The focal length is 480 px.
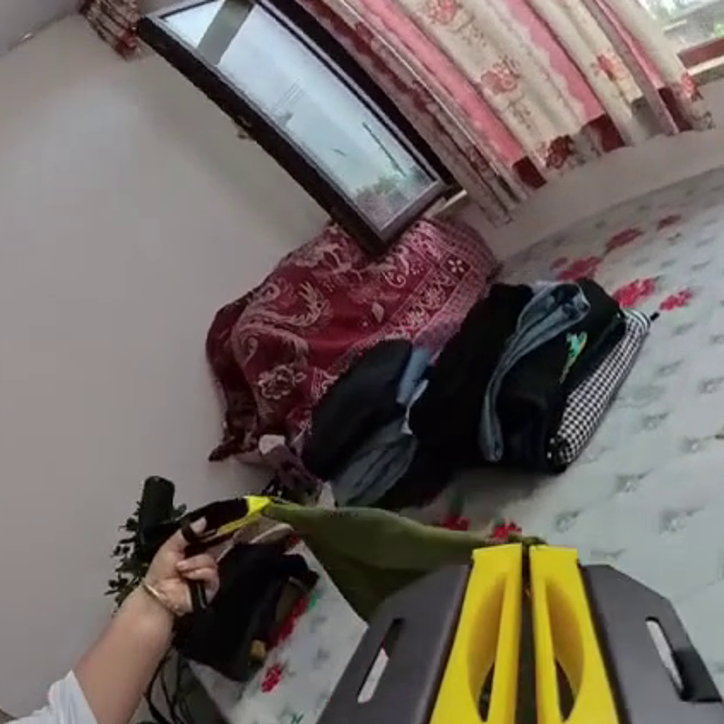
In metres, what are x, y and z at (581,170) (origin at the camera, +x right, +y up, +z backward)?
(0.805, 0.837, -1.840)

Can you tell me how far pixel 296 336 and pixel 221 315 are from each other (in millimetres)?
533

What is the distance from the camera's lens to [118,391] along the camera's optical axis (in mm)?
2089

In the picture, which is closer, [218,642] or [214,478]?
[218,642]

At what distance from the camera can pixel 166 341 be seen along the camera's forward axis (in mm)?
2252

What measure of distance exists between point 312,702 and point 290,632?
0.32 metres

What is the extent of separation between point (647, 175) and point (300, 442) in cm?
169.1

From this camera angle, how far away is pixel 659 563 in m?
0.53

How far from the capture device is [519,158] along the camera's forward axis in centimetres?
195.3

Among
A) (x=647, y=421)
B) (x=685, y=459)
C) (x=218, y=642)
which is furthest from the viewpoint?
(x=218, y=642)

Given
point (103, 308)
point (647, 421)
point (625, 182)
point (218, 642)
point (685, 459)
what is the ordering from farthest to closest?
point (103, 308) > point (625, 182) > point (218, 642) > point (647, 421) > point (685, 459)

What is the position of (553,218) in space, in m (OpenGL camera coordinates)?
(0.790, 0.683, -2.073)

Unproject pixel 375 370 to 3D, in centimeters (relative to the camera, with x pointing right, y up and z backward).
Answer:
(3.4, -2.1, -126.7)

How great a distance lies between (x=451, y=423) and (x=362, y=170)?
5.866 feet

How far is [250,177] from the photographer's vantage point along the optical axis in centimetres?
264.6

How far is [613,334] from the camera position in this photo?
37.87 inches

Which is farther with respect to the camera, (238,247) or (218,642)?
(238,247)

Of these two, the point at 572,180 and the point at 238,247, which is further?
the point at 238,247

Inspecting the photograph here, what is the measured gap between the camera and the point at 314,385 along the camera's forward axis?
192.9 cm

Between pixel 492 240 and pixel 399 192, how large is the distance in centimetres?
50.9

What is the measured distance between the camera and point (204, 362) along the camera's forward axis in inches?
91.14

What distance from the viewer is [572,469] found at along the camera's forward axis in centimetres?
84.3

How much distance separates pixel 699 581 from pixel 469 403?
53.4 cm
